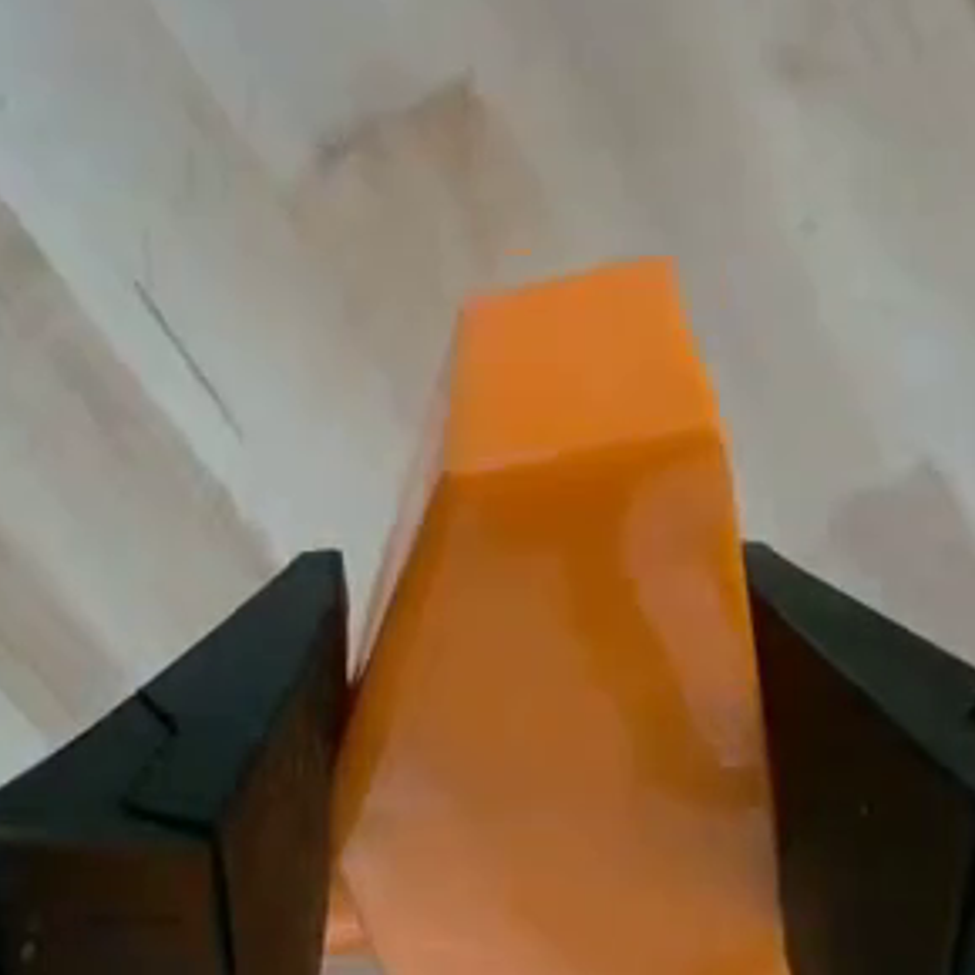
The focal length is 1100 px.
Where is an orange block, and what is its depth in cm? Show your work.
Position in the image: (553, 761)
Opposite edges: (356, 689), (750, 641)
Size in the image = √((750 − 356)² + (689 − 641)²) = 397 px
Actual size ≈ 3.2 cm
Distance = focal length × actual size ÷ size in the image = 1100 × 3.2 ÷ 397 = 8.9 cm
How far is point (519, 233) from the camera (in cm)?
22.0
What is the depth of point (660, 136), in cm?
21.4
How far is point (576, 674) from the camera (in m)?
0.086
